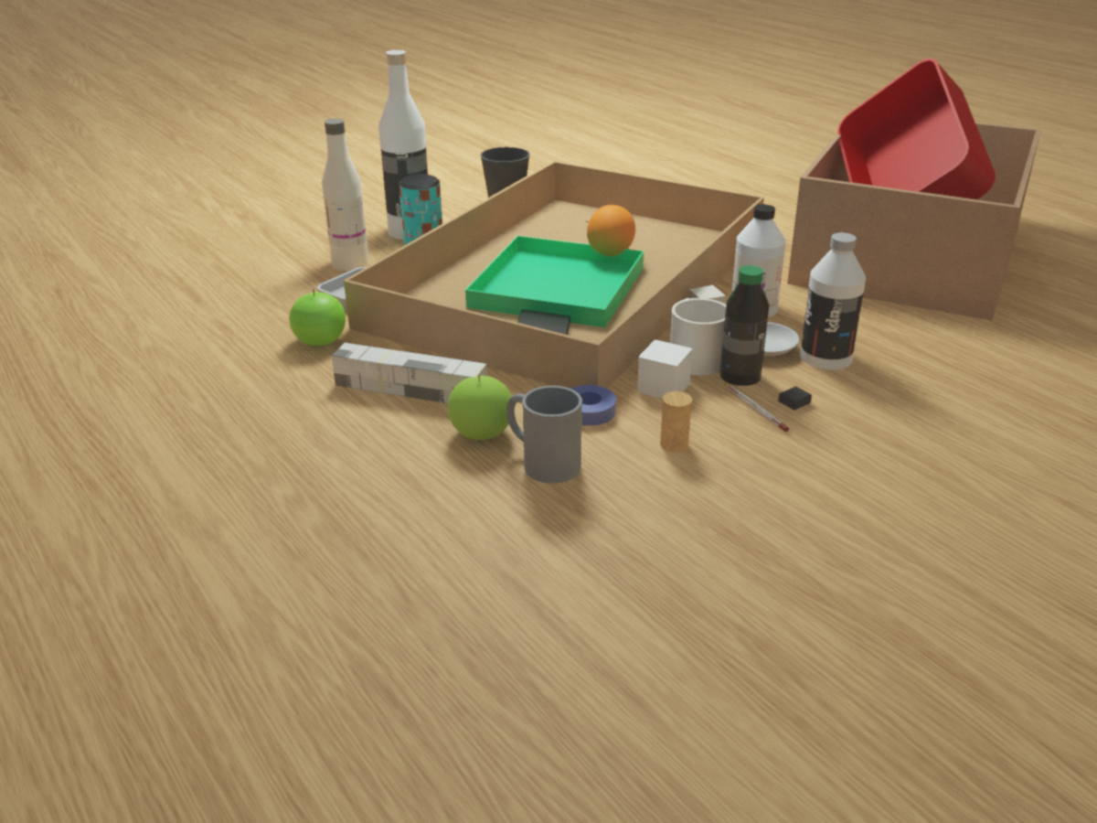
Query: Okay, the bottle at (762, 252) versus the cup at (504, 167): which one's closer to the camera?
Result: the bottle
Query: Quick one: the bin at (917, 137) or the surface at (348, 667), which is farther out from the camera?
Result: the bin at (917, 137)
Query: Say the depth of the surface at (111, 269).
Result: 1.68 meters
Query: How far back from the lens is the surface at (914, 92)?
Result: 1.67 meters
